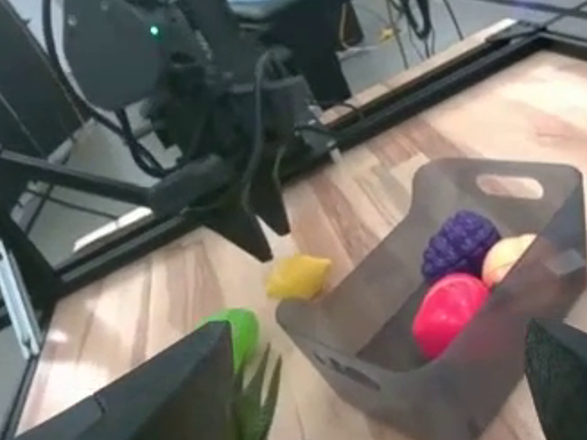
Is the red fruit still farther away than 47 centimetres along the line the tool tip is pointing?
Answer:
no
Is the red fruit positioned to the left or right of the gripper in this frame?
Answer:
right
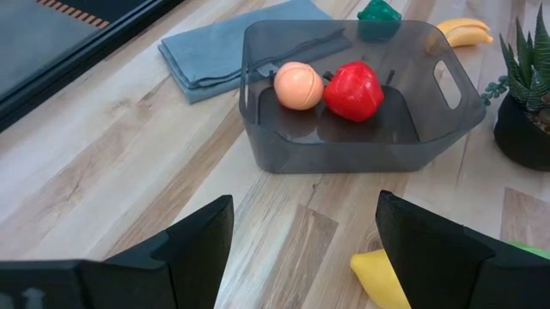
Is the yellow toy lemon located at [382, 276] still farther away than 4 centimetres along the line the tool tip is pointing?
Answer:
yes
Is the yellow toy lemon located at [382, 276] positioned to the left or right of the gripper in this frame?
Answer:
right
